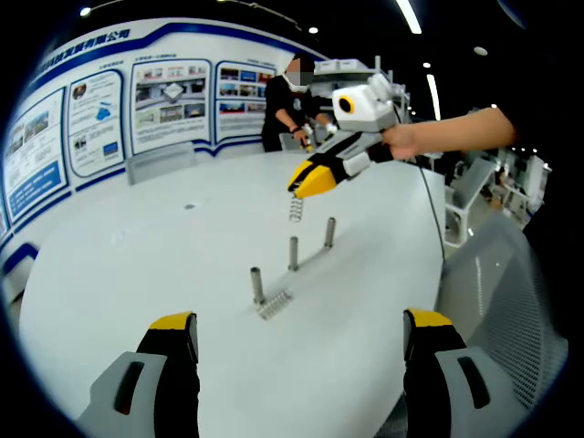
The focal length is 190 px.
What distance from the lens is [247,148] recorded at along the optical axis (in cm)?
241.2

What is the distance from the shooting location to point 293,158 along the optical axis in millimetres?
1149

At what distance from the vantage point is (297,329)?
0.676ft

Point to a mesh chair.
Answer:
(497, 302)

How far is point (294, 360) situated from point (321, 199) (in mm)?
456

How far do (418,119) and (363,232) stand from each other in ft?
16.016

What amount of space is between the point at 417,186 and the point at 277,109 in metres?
1.188

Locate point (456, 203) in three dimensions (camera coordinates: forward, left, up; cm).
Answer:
(91.1, -101.1, 13.1)

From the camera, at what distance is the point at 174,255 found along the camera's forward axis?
305 millimetres

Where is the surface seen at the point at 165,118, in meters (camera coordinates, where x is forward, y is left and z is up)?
(1.452, 1.370, 1.103)

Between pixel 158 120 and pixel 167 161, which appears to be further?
pixel 158 120

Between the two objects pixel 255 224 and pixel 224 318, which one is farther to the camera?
pixel 255 224

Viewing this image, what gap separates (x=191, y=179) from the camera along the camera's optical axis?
0.740m

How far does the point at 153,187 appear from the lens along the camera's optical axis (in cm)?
66.0

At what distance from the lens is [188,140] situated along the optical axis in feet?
5.806

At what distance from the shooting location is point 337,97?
0.710 feet

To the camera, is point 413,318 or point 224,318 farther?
point 224,318

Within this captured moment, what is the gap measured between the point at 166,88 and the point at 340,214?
216.7cm
